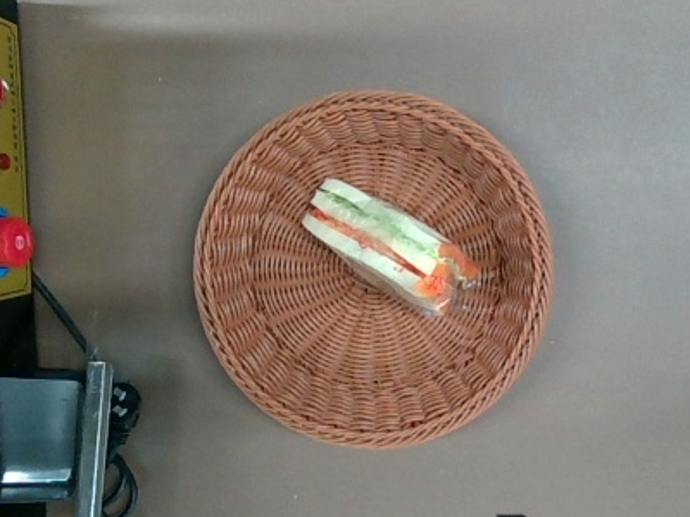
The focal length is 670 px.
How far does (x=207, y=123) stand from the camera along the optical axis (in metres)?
0.604

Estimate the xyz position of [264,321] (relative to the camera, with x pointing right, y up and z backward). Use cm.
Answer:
(-7.0, -5.6, -59.9)

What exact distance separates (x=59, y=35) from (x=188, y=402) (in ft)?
1.127

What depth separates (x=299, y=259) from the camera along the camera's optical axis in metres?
0.593

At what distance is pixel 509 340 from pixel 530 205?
11.3 cm

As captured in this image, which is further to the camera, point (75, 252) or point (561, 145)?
point (75, 252)

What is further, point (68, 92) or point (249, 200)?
point (68, 92)

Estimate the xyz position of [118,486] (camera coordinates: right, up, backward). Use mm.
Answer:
(-212, -216, -635)

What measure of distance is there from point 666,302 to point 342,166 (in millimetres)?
313

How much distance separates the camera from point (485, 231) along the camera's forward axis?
0.572 metres

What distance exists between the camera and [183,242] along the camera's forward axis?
61.5cm

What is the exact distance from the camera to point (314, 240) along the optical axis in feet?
1.917

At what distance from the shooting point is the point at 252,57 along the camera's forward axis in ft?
1.953

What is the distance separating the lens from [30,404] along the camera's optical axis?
1.881ft

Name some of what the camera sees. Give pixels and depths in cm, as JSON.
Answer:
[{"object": "red button", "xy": [12, 242], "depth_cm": 55.2}, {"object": "round reddish-brown basket", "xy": [247, 338], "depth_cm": 58.4}, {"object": "sandwich", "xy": [394, 245], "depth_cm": 48.2}]

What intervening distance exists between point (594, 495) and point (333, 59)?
0.461 meters

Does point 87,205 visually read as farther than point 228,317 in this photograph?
Yes

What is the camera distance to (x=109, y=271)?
24.59 inches
